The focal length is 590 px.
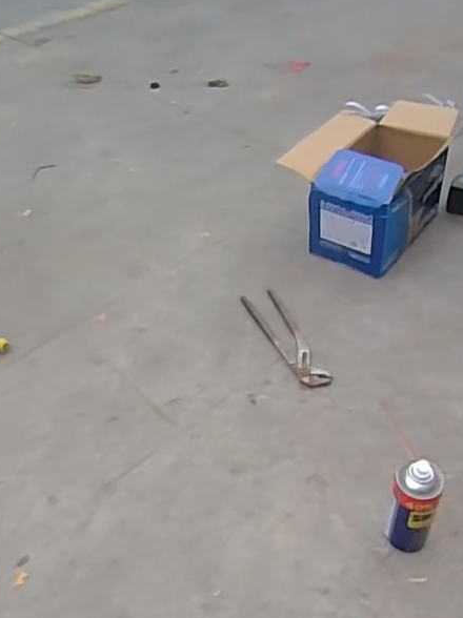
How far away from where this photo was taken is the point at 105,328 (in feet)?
4.253

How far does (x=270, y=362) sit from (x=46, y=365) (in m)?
0.475

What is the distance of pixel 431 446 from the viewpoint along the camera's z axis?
102.6cm

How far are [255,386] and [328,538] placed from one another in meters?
0.339

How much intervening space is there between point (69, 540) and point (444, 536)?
0.589 metres

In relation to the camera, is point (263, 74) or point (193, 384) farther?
point (263, 74)

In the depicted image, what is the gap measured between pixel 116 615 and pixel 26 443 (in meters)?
0.379

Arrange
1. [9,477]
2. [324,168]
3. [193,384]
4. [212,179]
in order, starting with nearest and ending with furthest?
1. [9,477]
2. [193,384]
3. [324,168]
4. [212,179]

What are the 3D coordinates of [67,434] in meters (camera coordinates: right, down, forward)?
(-0.308, 0.237, 1.109)

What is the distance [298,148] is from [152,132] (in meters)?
0.850

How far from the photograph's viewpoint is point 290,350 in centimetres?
122.7

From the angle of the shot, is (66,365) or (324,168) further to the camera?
(324,168)

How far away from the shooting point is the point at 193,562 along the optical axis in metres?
0.921

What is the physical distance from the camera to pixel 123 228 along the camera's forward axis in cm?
162.1

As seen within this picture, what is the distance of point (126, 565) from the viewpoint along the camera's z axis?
3.032ft

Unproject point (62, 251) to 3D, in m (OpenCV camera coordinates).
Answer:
(-0.457, -0.155, 1.596)

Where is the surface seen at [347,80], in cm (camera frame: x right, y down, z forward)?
(44.1, -86.9, 226.0)

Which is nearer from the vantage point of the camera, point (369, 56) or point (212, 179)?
point (212, 179)

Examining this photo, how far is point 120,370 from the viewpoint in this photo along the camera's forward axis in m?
1.212

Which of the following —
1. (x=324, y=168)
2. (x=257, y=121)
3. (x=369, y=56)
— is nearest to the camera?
(x=324, y=168)

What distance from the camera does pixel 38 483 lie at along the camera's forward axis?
103.1 centimetres

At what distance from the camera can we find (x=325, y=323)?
50.08 inches

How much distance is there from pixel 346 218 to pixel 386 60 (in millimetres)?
1291
